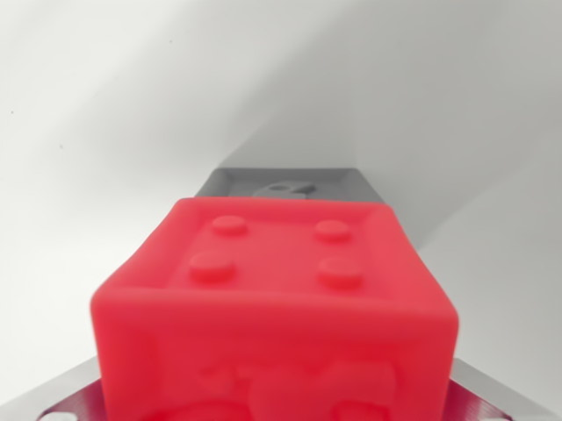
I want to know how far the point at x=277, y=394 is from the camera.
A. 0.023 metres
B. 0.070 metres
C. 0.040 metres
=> B
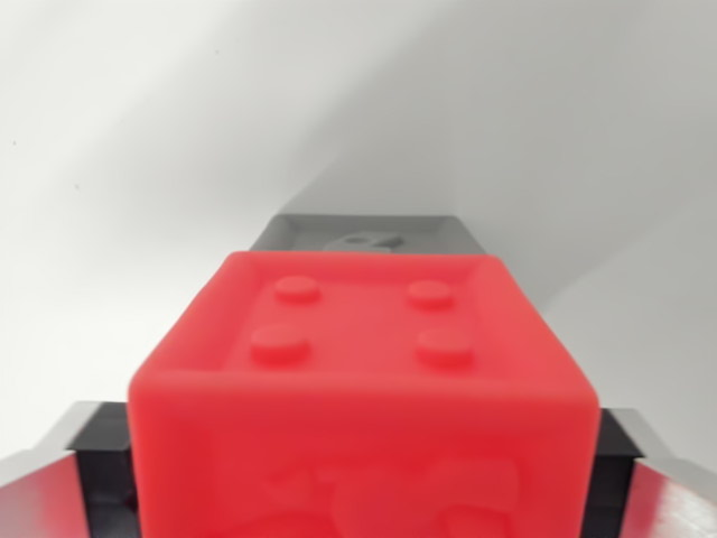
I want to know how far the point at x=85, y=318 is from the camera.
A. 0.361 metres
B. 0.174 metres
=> B
